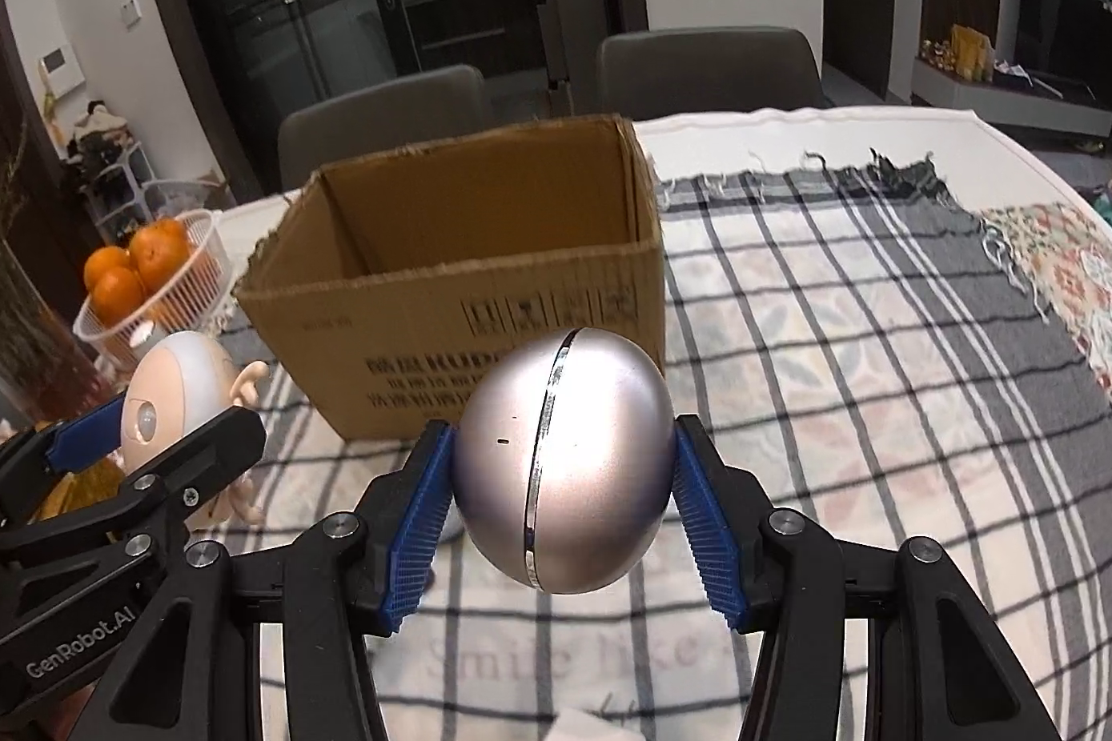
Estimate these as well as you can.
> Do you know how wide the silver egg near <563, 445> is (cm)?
It measures about 5.1 centimeters.
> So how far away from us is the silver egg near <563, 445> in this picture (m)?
Estimated at 0.100 meters.
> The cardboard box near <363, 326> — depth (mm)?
239 millimeters, roughly.
